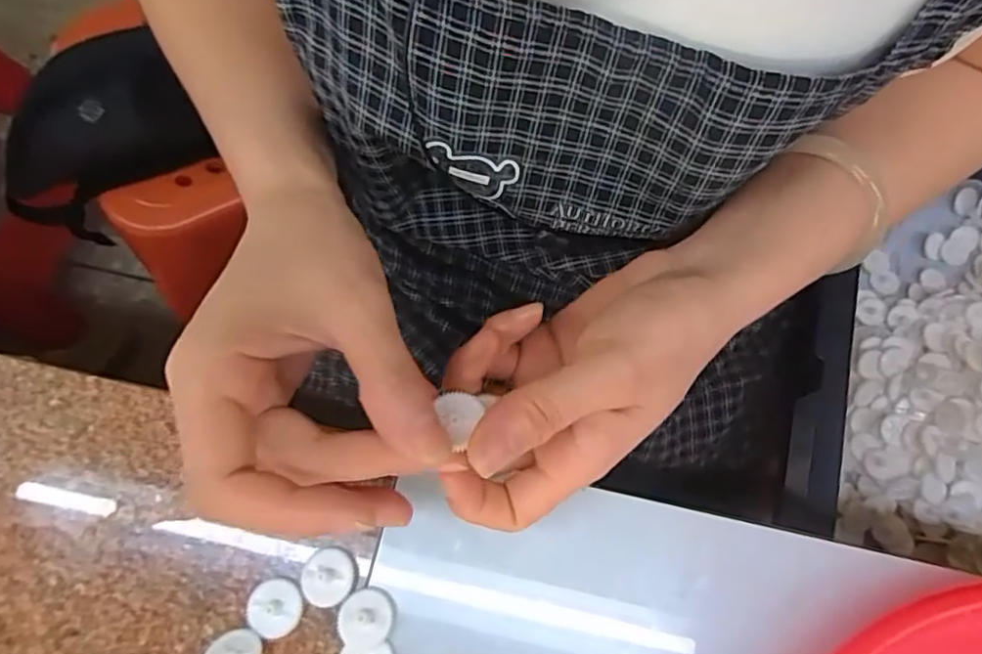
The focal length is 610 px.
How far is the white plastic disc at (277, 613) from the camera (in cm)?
24.5
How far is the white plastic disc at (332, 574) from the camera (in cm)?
24.8
